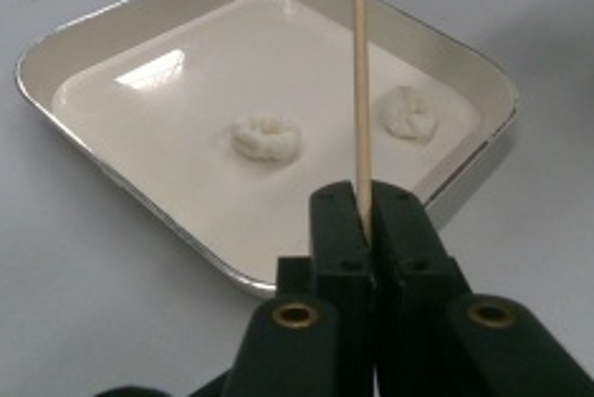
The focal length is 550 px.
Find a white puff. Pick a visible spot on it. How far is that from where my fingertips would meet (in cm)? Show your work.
Where the fingertips would meet: pixel (347, 233), depth ≈ 11.4 cm
White puff: pixel (266, 135), depth ≈ 19.3 cm
Forward = object depth - fingertip depth = 19.3 - 11.4 = 7.9 cm
Right of the fingertips ≈ -2.2 cm
Down from the fingertips ≈ -2.9 cm
Total distance = √(forward² + right² + down²) = √(7.9² + (-2.2)² + (-2.9)²) = 8.7 cm
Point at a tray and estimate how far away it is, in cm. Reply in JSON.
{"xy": [223, 46], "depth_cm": 24.2}
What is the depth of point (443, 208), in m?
0.198
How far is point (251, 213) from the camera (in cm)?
18.4
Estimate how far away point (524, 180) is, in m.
0.213
